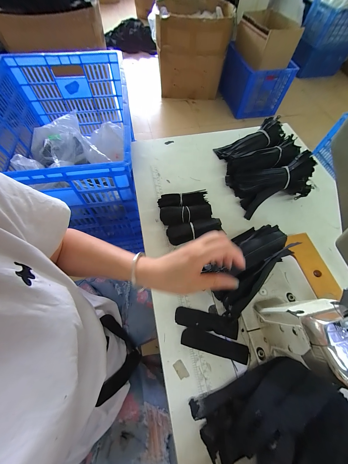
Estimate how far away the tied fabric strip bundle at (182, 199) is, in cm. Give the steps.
Edge pixels: (157, 202), (205, 197)
True size ≈ 11.8 cm
Size in the image = √((205 - 157)² + (202 - 197)²) = 48 px
Focal length ≈ 180 px
Depth = focal length × true size / size in the image = 180 × 11.8 / 48 = 44.2 cm
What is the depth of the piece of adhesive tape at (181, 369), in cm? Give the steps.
Edge pixels: (177, 360), (186, 378)
True size ≈ 3.3 cm
Size in the image = √((186 - 177)² + (378 - 360)²) = 20 px
Depth = focal length × true size / size in the image = 180 × 3.3 / 20 = 29.7 cm
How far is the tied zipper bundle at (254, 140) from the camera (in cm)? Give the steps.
Edge pixels: (219, 159), (281, 123)
True size ≈ 20.6 cm
Size in the image = √((281 - 219)² + (159 - 123)²) = 72 px
Depth = focal length × true size / size in the image = 180 × 20.6 / 72 = 51.5 cm
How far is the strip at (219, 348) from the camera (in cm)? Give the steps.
Edge pixels: (181, 334), (249, 355)
True size ≈ 12.3 cm
Size in the image = √((249 - 181)² + (355 - 334)²) = 71 px
Depth = focal length × true size / size in the image = 180 × 12.3 / 71 = 31.2 cm
